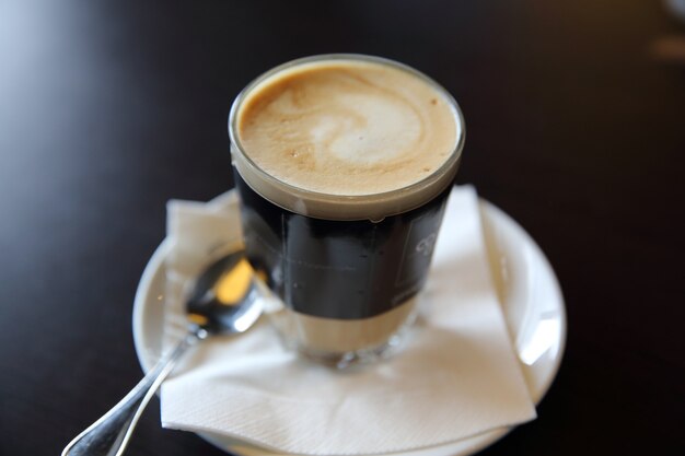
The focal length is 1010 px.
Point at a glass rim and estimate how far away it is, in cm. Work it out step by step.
Position in the image: (335, 196)
Endpoints: (228, 126), (464, 141)
Size in the image = sqrt((464 - 228)**2 + (141 - 126)**2) = 236 px
True size ~ 7.8 cm
Distance from the camera = focal length * true size / size in the image = 1010 * 7.8 / 236 = 33.4 cm
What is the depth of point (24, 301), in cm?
39.0
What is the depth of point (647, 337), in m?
0.392
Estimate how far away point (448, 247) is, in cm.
41.6
